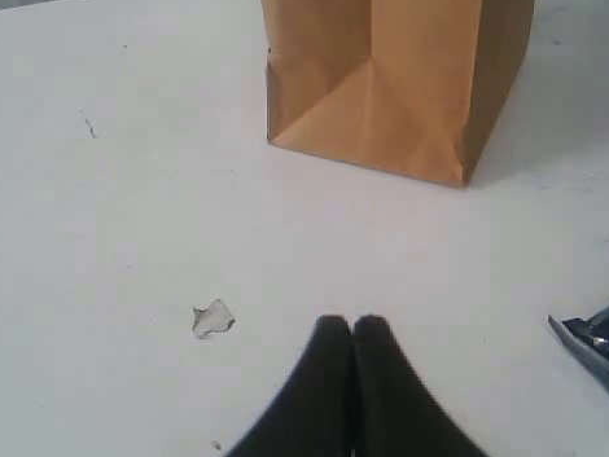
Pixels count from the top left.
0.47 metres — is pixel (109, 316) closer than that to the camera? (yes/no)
Yes.
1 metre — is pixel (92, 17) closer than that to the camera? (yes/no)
Yes.
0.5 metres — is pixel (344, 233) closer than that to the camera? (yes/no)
Yes.
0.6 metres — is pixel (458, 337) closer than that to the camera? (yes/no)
Yes.
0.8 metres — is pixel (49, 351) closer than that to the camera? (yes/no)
Yes.
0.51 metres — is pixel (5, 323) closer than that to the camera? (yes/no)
Yes.
